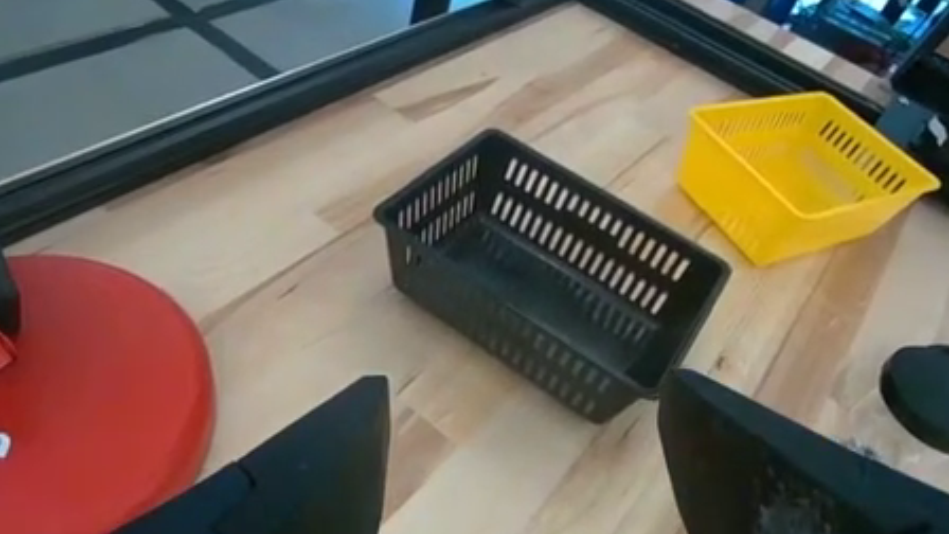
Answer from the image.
Judging by eye, the black basket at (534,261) is 40.4 centimeters from the camera.
